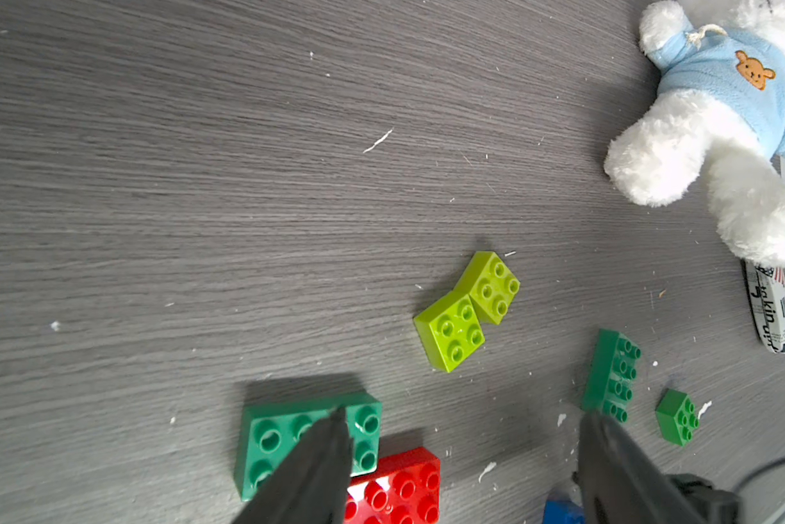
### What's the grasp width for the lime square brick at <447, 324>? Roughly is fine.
About 4 centimetres, judging by the image.

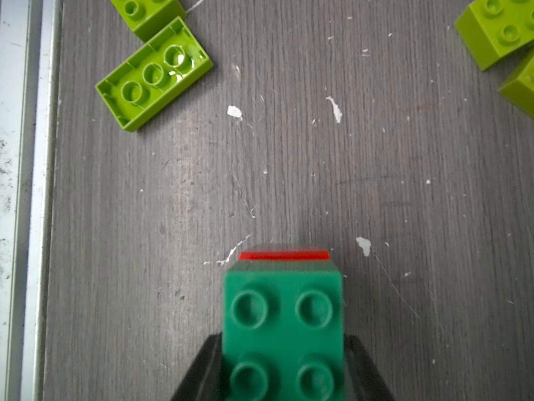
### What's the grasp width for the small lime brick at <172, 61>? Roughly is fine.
About 4 centimetres, judging by the image.

